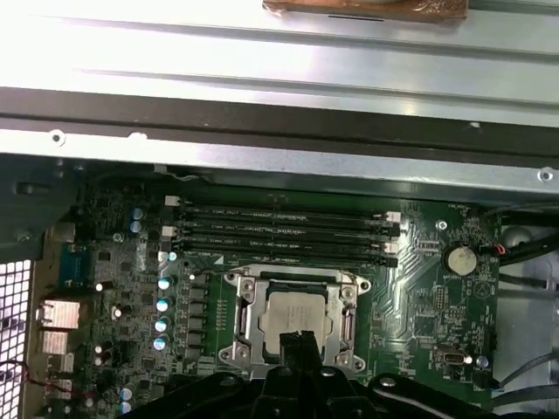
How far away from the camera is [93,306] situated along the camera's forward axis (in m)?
0.236

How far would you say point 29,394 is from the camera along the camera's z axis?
0.691 ft

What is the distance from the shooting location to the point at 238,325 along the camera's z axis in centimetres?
23.7

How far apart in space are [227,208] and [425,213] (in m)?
0.141

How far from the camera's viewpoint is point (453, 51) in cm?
27.3

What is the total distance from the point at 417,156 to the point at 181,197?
17.2cm

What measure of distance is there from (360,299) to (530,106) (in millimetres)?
206

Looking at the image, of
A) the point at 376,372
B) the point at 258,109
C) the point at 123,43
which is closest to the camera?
the point at 258,109

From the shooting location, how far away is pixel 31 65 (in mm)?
269

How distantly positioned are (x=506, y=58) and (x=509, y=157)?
238 mm

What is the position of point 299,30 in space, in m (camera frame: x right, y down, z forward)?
(0.017, -0.144, 0.272)

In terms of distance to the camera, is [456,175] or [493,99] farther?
[493,99]

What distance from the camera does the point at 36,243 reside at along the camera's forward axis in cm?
20.8

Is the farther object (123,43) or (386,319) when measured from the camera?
(123,43)

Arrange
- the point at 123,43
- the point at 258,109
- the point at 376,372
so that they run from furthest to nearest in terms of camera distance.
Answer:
the point at 123,43, the point at 376,372, the point at 258,109

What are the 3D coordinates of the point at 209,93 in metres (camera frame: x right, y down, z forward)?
(-0.054, -0.094, 0.273)

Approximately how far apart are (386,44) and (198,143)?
0.237 metres

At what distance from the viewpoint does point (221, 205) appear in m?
0.244

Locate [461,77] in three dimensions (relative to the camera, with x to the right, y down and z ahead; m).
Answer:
(0.146, -0.108, 0.273)

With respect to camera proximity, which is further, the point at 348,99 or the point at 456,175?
the point at 348,99

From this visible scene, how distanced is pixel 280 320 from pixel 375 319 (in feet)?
0.220

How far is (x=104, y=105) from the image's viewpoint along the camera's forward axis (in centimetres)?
9.5

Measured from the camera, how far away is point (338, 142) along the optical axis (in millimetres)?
96
